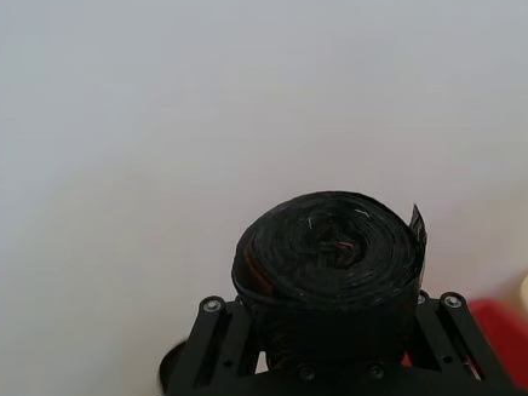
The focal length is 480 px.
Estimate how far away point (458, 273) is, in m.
0.422
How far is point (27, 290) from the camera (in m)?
0.259
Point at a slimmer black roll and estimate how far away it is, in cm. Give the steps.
Location: (328, 268)
Edge pixels: (233, 279), (420, 279)
Apparent size = 420 - 233 = 187 px
Real size ≈ 5.3 cm
Depth = focal length · real size / apparent size = 480 · 5.3 / 187 = 13.6 cm
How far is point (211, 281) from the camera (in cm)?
31.2
